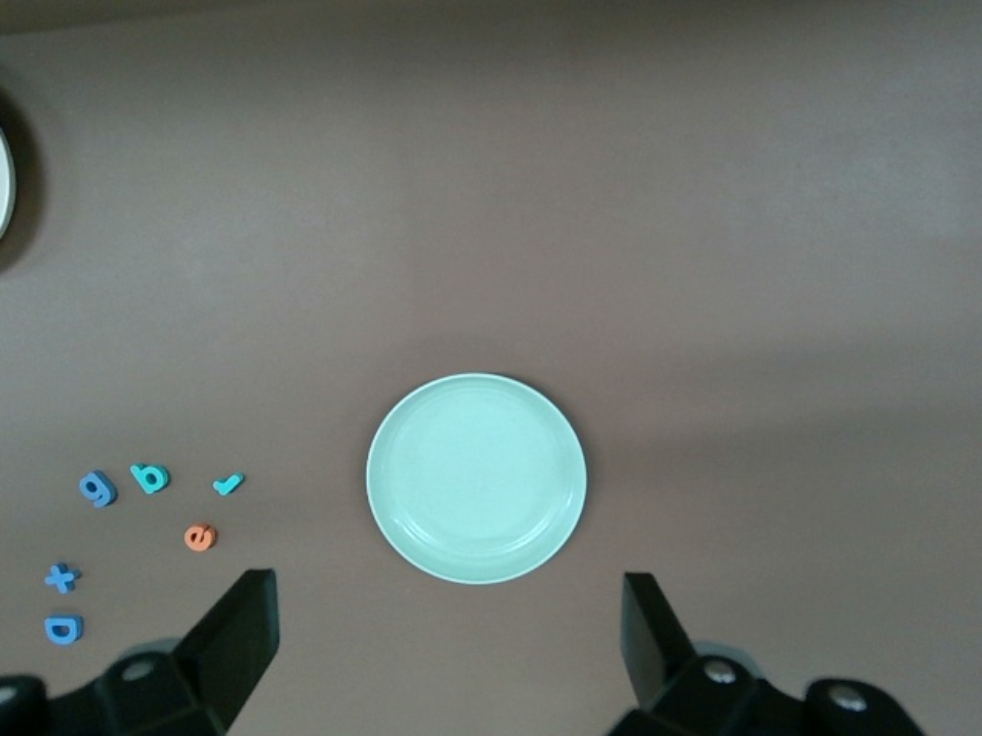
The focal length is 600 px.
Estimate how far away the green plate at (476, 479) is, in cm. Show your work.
Physical size ≈ 19.9 cm
Opposite edges: (399, 402), (553, 556)
Size in the image = √((553 - 399)² + (556 - 402)²) = 218 px
Depth = focal length · physical size / size in the image = 600 · 19.9 / 218 = 54.8 cm
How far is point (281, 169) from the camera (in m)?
0.520
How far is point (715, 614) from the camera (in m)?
0.572
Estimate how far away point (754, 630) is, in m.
0.573
